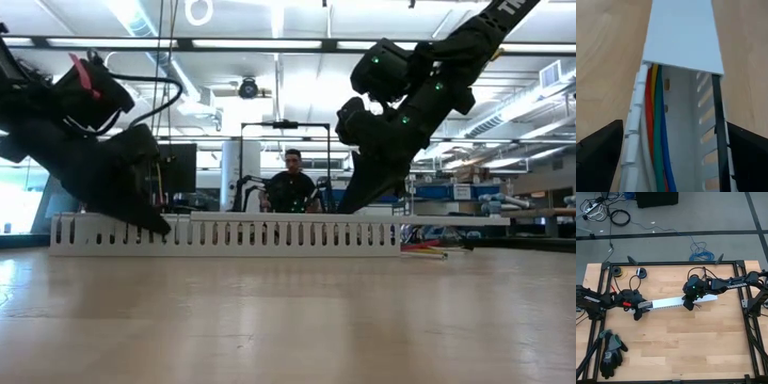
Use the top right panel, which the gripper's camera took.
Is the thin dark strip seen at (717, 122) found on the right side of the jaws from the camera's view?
yes
